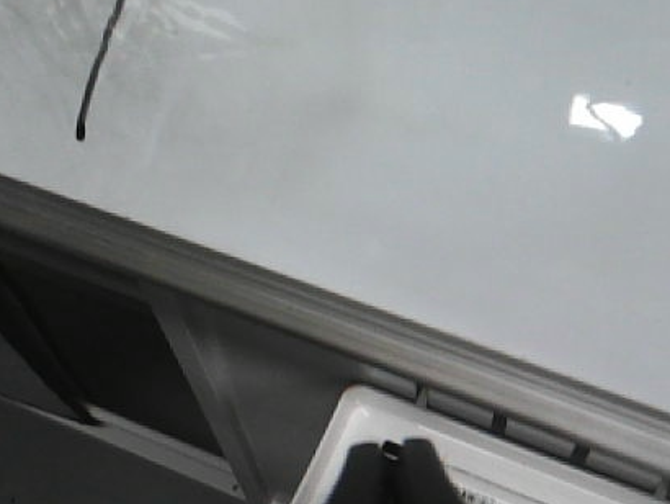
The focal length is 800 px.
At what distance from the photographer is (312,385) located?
44.0cm

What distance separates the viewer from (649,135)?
222 mm

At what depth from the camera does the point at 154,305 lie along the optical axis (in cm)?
41.8

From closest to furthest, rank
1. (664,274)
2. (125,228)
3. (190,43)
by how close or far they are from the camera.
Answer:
1. (664,274)
2. (190,43)
3. (125,228)

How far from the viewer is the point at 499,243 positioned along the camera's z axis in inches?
9.68

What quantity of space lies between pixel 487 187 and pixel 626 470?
19.4cm

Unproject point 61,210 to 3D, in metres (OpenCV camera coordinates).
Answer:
(-0.100, -0.015, 0.306)

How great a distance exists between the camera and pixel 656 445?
0.24 metres

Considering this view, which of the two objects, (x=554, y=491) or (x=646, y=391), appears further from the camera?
(x=554, y=491)

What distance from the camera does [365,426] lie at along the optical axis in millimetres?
406

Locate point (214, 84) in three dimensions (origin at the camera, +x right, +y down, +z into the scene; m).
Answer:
(-0.040, -0.055, 0.273)

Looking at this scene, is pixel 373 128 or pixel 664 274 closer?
pixel 664 274

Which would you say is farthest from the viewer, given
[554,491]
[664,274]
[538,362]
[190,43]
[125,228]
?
[554,491]

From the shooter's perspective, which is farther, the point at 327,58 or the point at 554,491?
the point at 554,491

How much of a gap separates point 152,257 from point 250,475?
1.140 feet

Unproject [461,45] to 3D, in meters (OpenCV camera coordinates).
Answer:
(0.038, -0.061, 0.238)

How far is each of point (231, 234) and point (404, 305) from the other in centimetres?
6.6

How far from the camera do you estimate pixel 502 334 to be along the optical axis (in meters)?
0.25

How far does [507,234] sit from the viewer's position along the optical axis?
244 mm

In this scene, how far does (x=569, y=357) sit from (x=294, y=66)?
127 millimetres

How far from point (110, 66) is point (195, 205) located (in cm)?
5.5

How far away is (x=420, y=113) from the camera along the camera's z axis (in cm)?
24.7

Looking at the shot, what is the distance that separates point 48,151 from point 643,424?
22.8 cm
